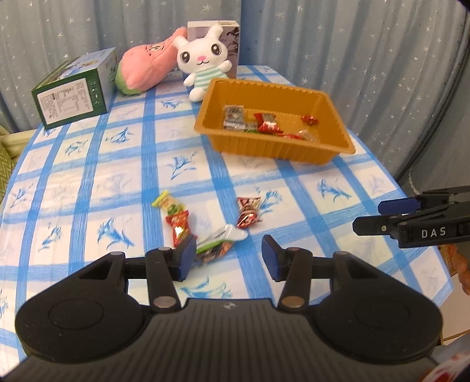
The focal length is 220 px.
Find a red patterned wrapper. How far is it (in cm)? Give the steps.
Location: (248, 206)
Opposite edges: (248, 197), (248, 226)
Size in pixels = 226 - 197 = 29 px
Actual size ~ 4.2 cm
Depth = focal length * actual size / size in pixels = 220 * 4.2 / 29 = 31.9 cm
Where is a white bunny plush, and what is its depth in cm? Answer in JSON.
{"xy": [201, 57], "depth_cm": 44.0}
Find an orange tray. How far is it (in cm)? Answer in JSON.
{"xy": [291, 102], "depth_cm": 46.9}
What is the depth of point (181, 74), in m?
0.649
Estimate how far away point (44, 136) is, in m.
0.413
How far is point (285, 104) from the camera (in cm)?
47.2
